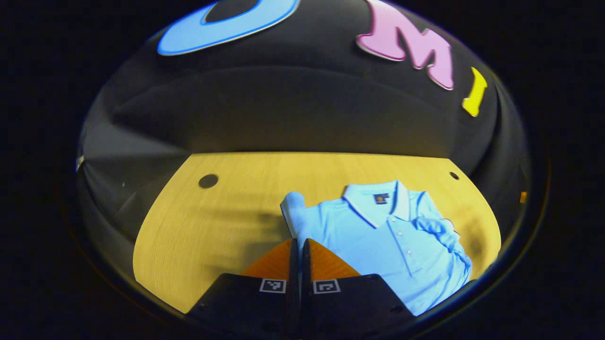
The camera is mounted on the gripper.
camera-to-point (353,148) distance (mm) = 423
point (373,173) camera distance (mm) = 378
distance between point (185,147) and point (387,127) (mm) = 578
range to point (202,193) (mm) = 280
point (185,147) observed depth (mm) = 343
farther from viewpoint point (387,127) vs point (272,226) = point (387,127)
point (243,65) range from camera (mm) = 183
